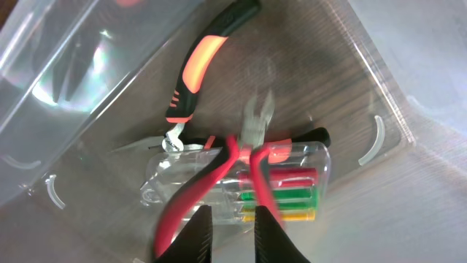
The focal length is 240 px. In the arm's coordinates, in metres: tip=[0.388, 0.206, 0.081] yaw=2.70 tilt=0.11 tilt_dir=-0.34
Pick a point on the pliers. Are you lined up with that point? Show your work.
Pliers: at (229, 153)
Where the gripper would land: (245, 129)
Error right in the image ≈ -0.010 m
Error up in the image ≈ -0.012 m
Image right, in the arm's axes = (cos(yaw), sin(yaw)) = (cos(2.70), sin(2.70)) = (-0.904, 0.427)
Image up, in the arm's axes = (-sin(yaw), cos(yaw)) = (-0.427, -0.904)
Move = error right · image right + error up · image up = -0.010 · (-0.904, 0.427) + (-0.012) · (-0.427, -0.904) = (0.014, 0.007) m
Target = tip + move = (0.388, 0.206) + (0.014, 0.007) = (0.402, 0.213) m
Distance to move = √(0.014² + 0.007²) = 0.016 m
Lined up (within 0.02 m)? 0.016 < 0.02, so yes
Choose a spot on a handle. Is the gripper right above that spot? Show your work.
Handle: at (224, 22)
Where the gripper would land: (245, 129)
Error right in the image ≈ -0.014 m
Error up in the image ≈ 0.071 m
Image right, in the arm's axes = (cos(yaw), sin(yaw)) = (cos(2.70), sin(2.70)) = (-0.904, 0.427)
Image up, in the arm's axes = (-sin(yaw), cos(yaw)) = (-0.427, -0.904)
Move = error right · image right + error up · image up = -0.014 · (-0.904, 0.427) + 0.071 · (-0.427, -0.904) = (-0.018, -0.070) m
Target = tip + move = (0.388, 0.206) + (-0.018, -0.070) = (0.370, 0.136) m
Distance to move = √((-0.018)² + (-0.070)²) = 0.072 m
Lined up (within 0.02 m)? 0.072 ≥ 0.02, so no
